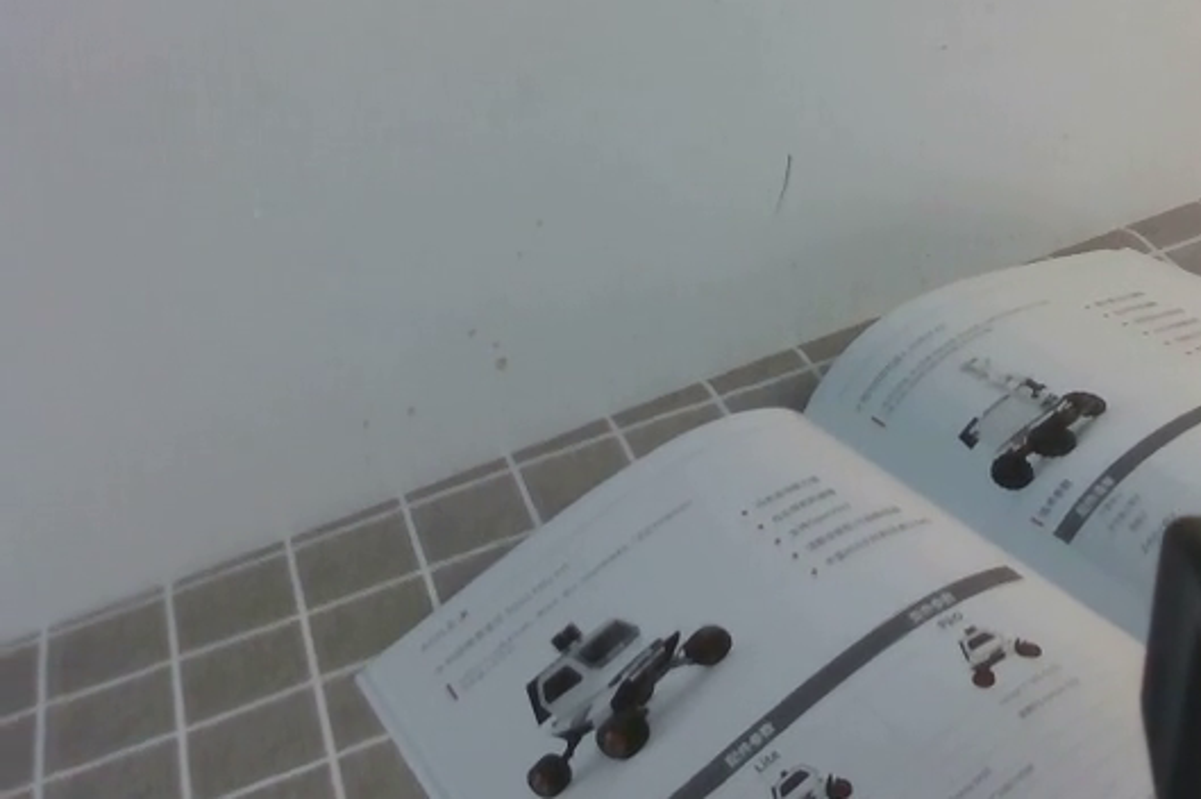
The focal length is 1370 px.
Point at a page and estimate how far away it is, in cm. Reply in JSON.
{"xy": [813, 634], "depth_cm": 47.4}
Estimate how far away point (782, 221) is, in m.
0.648
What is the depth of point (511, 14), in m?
0.545
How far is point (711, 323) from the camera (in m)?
0.660
